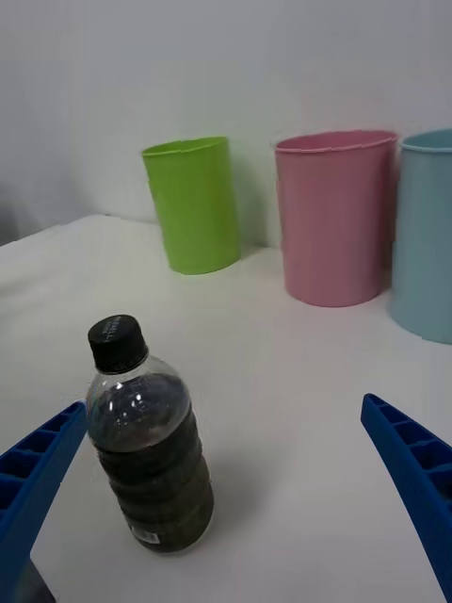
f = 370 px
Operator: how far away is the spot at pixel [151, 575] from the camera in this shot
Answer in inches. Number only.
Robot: 10.4
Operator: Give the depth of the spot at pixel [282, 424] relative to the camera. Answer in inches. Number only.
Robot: 14.5
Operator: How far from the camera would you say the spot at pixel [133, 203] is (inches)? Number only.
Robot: 40.4
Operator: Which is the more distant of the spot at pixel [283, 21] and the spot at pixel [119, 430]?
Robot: spot at pixel [283, 21]
